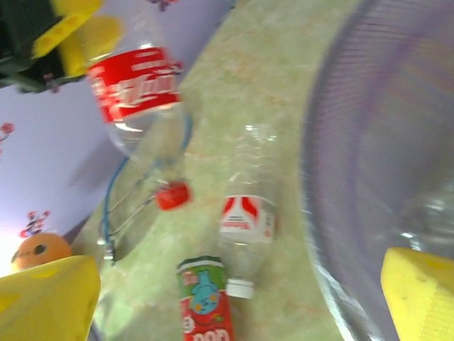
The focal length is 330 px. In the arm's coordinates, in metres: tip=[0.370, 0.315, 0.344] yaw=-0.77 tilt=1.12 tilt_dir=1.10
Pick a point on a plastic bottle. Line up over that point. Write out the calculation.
Plastic bottle: at (134, 74)
Going straight down, the gripper lands at: (416, 331)
Error right in the image ≈ -0.118 m
Error up in the image ≈ 0.174 m
Image right, in the arm's axes = (cos(yaw), sin(yaw)) = (cos(-0.77), sin(-0.77)) = (0.718, -0.696)
Image up, in the arm's axes = (-sin(yaw), cos(yaw)) = (0.696, 0.718)
Move = error right × image right + error up × image up = -0.118 × (0.718, -0.696) + 0.174 × (0.696, 0.718) = (0.036, 0.207) m
New position = tip + move = (0.370, 0.315) + (0.036, 0.207) = (0.406, 0.522) m
Distance to move = √(0.036² + 0.207²) = 0.210 m
Lined up before moving (within 0.02 m)? 0.210 ≥ 0.02, so no
